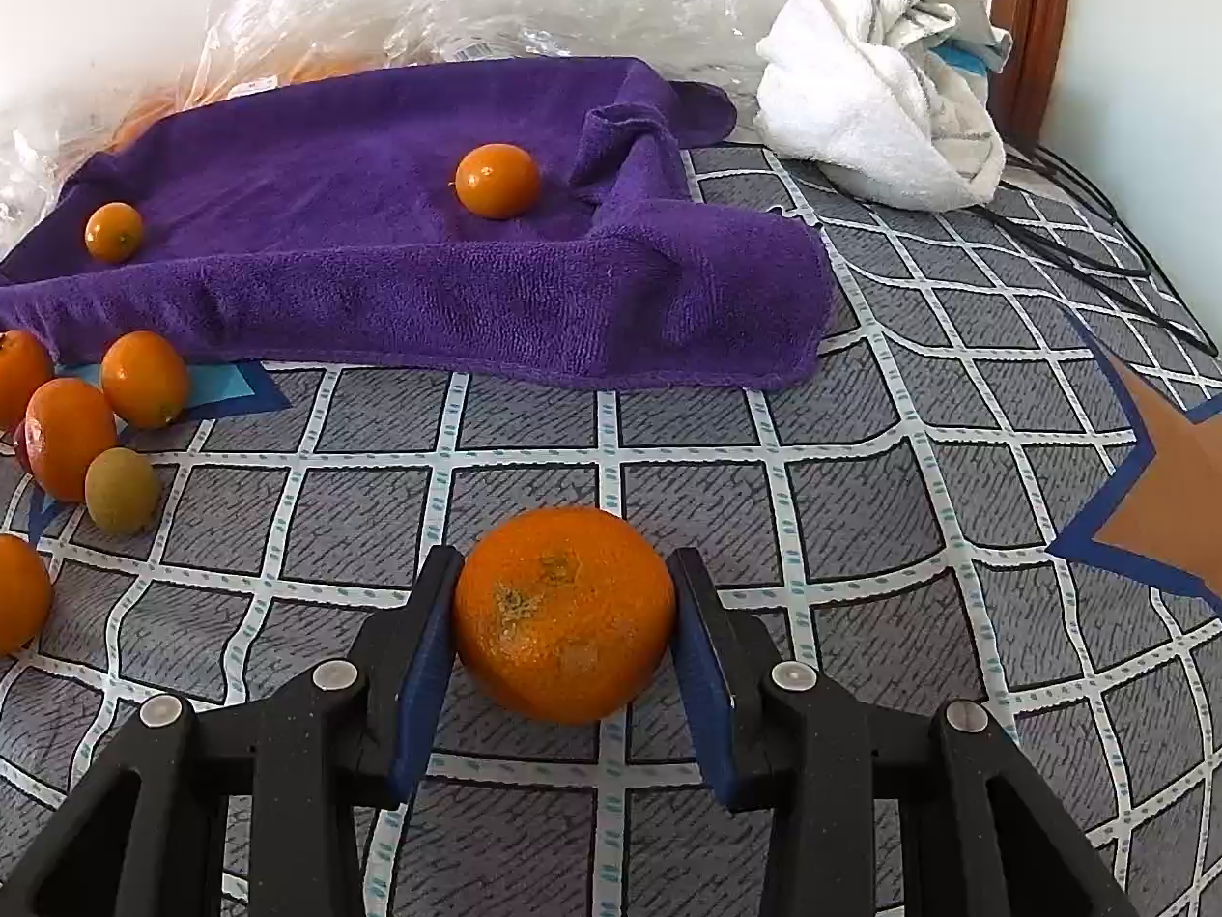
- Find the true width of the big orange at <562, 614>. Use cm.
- 3.8 centimeters
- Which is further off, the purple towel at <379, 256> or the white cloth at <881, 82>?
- the white cloth
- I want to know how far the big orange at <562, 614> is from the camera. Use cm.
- 9.2 centimeters
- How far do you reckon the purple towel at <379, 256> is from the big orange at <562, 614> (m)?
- 0.115 meters
